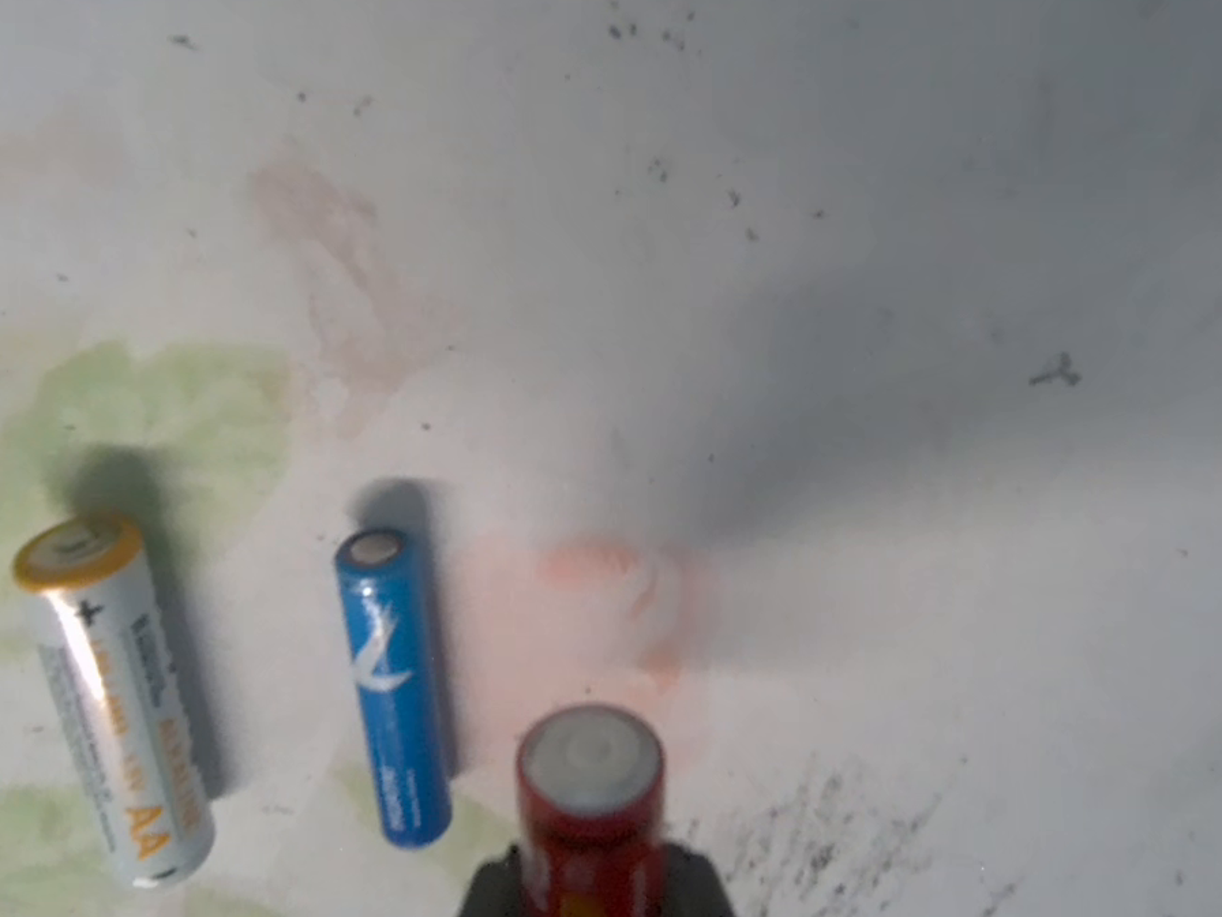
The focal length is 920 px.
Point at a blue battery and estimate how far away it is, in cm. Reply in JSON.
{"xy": [382, 564], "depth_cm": 11.2}
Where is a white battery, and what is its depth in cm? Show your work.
Position in the image: (109, 666)
Endpoints: (68, 522), (178, 881)
Size in the image = √((178 − 68)² + (881 − 522)²) = 375 px
True size ≈ 5.0 cm
Depth = focal length × true size / size in the image = 920 × 5.0 / 375 = 12.3 cm
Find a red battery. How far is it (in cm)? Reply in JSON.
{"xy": [591, 768], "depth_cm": 8.3}
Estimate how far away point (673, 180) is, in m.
0.10
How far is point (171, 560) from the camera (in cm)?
12.1
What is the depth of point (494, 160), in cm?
10.2
